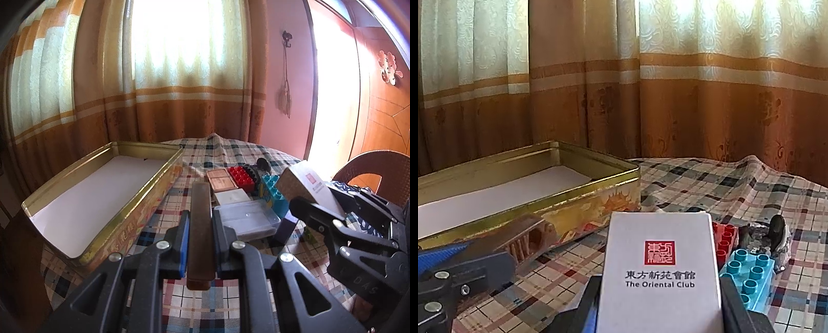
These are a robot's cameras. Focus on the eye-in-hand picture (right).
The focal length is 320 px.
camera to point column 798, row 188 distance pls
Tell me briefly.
The depth is 38.3 centimetres.
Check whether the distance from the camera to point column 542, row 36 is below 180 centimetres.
yep
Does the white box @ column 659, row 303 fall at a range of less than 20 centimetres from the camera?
yep
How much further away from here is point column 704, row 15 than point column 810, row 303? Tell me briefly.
I'd say 48.5 centimetres.
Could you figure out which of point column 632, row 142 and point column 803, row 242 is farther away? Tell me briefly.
Point column 632, row 142 is further.
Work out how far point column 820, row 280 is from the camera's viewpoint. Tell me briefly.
Depth: 21.4 centimetres.
